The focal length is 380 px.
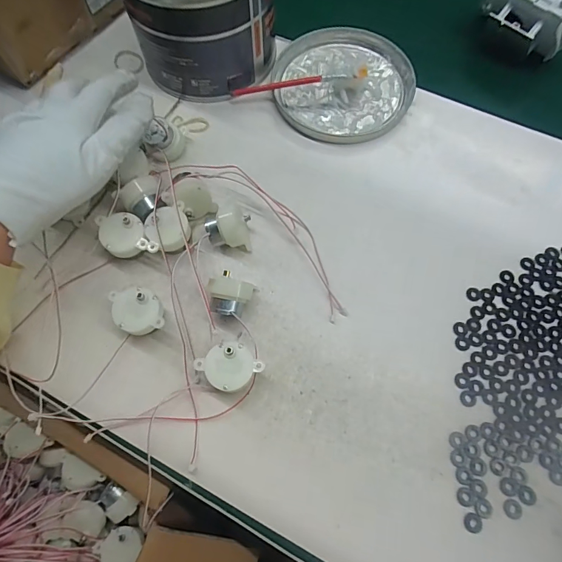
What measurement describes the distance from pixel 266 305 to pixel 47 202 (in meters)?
0.158

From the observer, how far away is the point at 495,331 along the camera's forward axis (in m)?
0.278

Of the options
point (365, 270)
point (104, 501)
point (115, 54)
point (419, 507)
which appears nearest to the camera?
point (419, 507)

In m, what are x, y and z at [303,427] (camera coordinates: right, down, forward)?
(0.015, 0.098, 0.255)

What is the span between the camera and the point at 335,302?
0.286m

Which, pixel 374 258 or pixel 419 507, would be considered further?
pixel 374 258

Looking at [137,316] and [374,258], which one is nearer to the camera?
[137,316]

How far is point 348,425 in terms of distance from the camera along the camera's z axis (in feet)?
0.840

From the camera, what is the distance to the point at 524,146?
0.333 meters

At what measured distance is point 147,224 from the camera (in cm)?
28.6

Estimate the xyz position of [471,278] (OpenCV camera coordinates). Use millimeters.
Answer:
(145, -2, 292)

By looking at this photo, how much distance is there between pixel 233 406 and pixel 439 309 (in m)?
0.165

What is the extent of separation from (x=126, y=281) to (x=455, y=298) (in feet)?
0.823

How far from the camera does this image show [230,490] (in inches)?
9.56

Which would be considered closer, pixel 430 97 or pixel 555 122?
pixel 430 97

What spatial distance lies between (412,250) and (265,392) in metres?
0.155

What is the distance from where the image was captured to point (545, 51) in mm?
366

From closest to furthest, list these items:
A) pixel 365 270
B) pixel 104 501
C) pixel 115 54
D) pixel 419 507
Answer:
pixel 419 507 → pixel 365 270 → pixel 104 501 → pixel 115 54

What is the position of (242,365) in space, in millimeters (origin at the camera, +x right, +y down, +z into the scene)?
(-25, 55, 250)

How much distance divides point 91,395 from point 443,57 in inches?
18.41

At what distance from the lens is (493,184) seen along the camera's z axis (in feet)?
1.051

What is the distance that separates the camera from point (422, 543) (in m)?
0.231

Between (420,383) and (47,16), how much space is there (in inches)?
17.32
